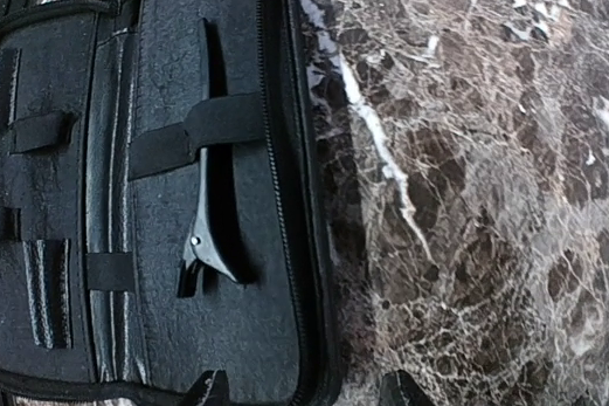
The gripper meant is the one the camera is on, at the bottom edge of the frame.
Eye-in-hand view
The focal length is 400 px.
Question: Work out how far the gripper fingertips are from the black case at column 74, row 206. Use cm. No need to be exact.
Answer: 15 centimetres

